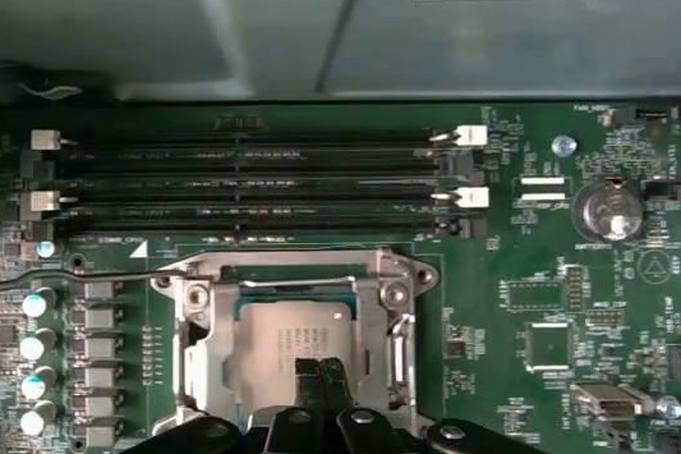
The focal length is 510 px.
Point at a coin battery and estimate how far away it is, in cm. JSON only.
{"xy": [607, 210], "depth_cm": 17.8}
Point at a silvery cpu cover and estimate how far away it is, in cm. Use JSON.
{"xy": [198, 344], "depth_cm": 17.2}
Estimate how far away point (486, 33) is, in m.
0.11
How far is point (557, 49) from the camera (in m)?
0.12
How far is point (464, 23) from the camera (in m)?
0.10
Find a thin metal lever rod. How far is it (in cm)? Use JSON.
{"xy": [63, 273], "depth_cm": 18.2}
